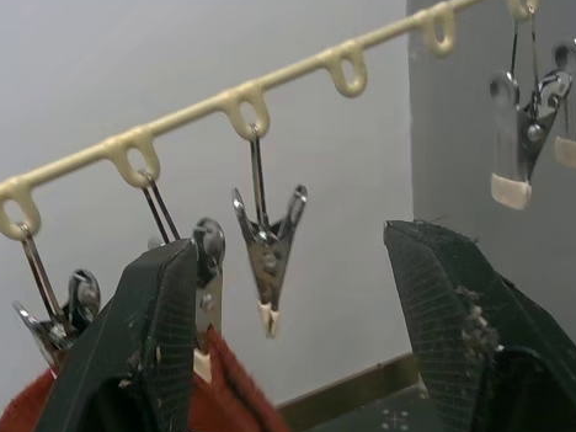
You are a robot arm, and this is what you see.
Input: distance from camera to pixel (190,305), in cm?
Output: It's 9.6 centimetres away.
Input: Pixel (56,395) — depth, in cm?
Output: It's 6.3 centimetres away.
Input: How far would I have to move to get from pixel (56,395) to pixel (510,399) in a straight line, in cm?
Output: The distance is about 6.2 centimetres.
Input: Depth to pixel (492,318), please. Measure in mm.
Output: Looks like 71 millimetres.
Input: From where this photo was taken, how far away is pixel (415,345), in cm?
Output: I'd estimate 9.7 centimetres.
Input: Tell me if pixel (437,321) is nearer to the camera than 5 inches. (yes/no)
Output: yes
